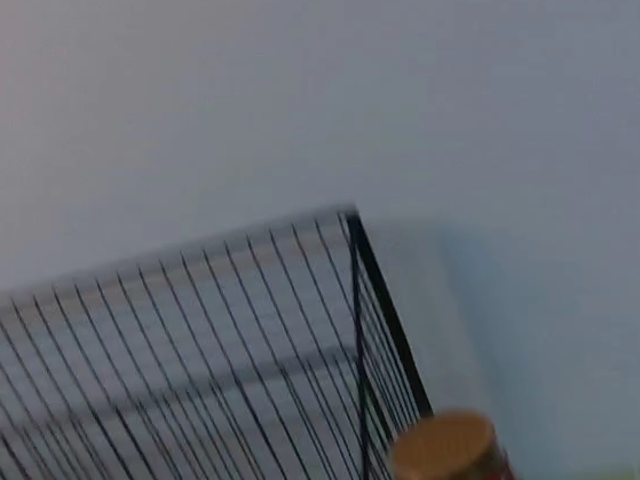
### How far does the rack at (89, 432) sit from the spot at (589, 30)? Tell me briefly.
37.9 cm or so.

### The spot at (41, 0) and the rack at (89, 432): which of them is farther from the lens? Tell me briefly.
the rack at (89, 432)

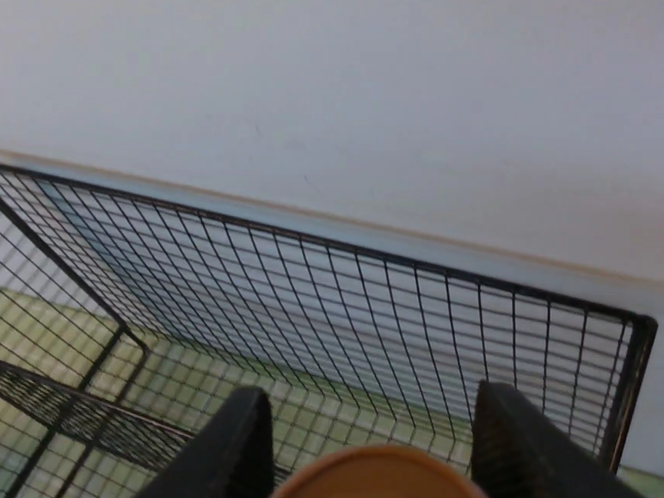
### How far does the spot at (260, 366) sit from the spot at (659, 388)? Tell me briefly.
29.8 cm or so.

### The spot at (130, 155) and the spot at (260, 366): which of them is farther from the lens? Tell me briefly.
the spot at (260, 366)

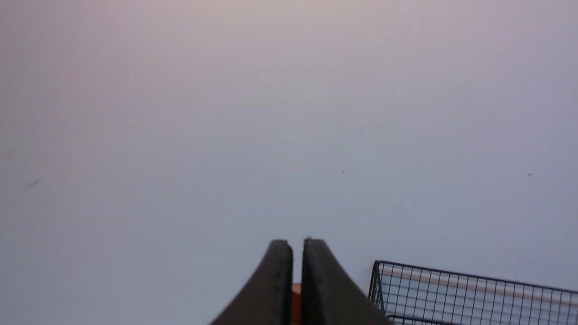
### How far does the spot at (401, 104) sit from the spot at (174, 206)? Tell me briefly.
33.1 cm or so.

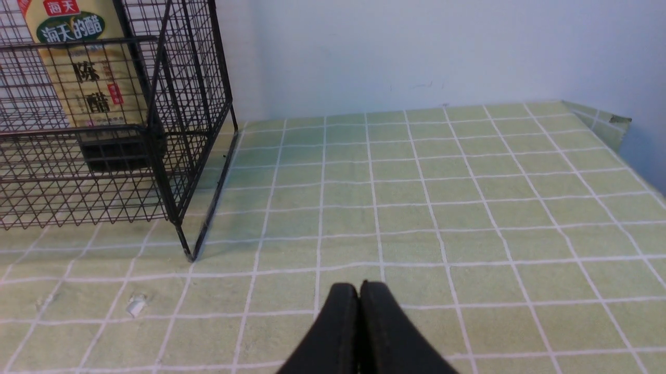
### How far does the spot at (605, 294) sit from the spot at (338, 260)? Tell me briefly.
19.5 cm or so.

